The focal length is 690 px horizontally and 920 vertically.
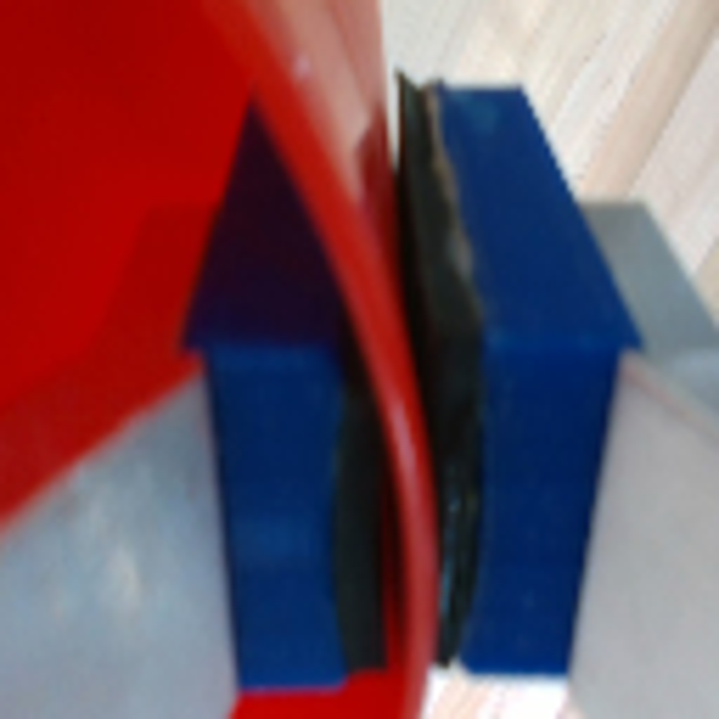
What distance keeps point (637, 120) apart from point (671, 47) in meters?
0.037

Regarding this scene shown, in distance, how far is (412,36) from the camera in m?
0.414

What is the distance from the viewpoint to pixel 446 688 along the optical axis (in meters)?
0.569

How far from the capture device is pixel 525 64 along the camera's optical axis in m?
0.426

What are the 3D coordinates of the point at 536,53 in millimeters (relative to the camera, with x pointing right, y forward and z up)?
(107, 425, 139)

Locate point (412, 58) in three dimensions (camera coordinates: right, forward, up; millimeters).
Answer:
(31, 419, 135)

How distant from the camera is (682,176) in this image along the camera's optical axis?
0.459 meters

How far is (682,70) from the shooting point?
43.8 cm

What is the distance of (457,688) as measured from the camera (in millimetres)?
570

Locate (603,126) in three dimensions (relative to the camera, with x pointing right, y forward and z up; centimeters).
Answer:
(15.4, 44.3, 11.0)

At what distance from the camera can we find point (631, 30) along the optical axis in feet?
1.401

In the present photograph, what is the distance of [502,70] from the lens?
1.398ft

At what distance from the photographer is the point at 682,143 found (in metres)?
0.452
